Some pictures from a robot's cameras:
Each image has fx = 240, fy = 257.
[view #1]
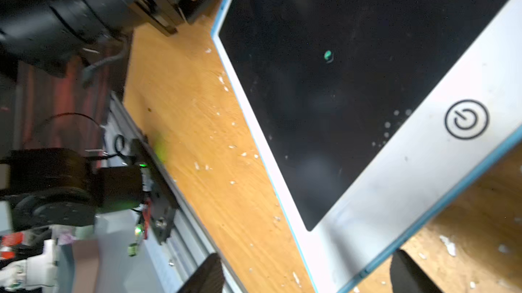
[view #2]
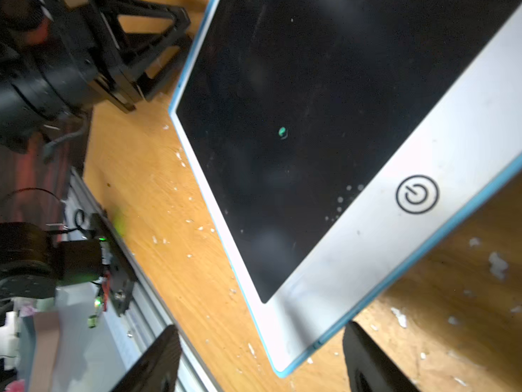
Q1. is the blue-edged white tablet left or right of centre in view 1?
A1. Right.

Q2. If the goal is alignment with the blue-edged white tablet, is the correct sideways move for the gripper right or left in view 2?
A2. Right.

